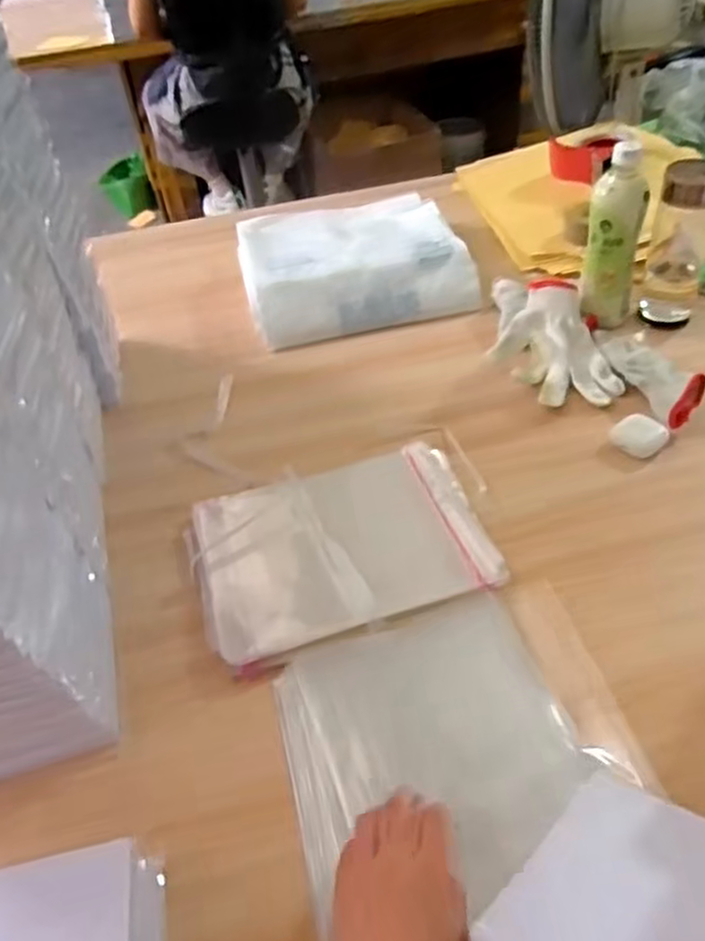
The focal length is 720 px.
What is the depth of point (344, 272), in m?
1.000
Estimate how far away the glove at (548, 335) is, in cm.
83.9
